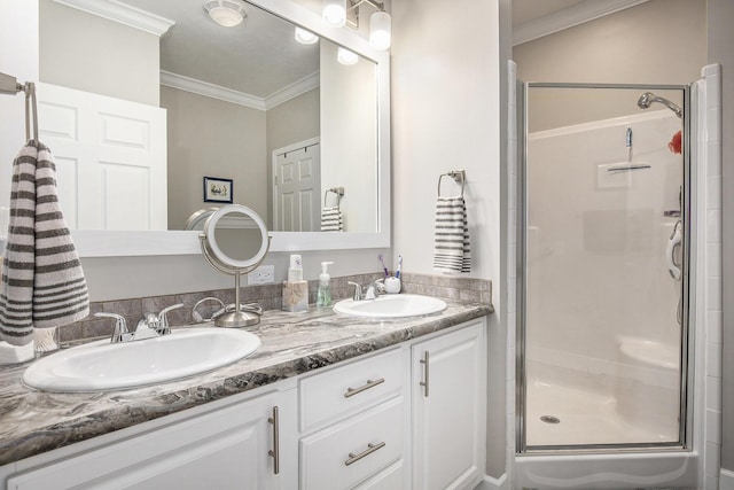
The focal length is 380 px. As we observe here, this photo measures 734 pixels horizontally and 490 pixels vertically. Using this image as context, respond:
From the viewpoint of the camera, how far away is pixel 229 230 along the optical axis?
4.51 feet

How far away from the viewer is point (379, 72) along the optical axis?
2.03m

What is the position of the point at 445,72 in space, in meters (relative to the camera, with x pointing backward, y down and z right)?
(-1.82, -0.82, 0.37)

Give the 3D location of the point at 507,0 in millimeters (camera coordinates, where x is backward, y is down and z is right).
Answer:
(-1662, -1064, 612)

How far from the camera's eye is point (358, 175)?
1946 millimetres

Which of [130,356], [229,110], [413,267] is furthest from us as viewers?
[413,267]

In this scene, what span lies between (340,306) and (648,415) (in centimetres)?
164

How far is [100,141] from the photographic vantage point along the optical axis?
115 cm

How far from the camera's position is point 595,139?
2.23 m

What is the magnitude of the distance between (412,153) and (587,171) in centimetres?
106

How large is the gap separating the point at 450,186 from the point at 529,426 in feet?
3.94

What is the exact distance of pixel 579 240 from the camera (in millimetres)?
2229

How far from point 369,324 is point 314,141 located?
35.0 inches

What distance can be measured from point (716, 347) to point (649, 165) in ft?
2.99

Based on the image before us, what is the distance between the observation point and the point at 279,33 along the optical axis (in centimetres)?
162

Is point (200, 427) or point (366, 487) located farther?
point (366, 487)

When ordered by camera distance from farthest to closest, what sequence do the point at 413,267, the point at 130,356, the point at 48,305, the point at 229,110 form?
1. the point at 413,267
2. the point at 229,110
3. the point at 130,356
4. the point at 48,305

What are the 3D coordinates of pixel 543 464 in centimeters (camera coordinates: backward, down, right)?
(-173, 100, 80)

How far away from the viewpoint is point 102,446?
0.68 meters

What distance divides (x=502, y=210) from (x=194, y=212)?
1.24 m

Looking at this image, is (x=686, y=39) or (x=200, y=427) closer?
(x=200, y=427)

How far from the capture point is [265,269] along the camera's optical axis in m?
1.55

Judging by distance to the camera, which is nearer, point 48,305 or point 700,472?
point 48,305
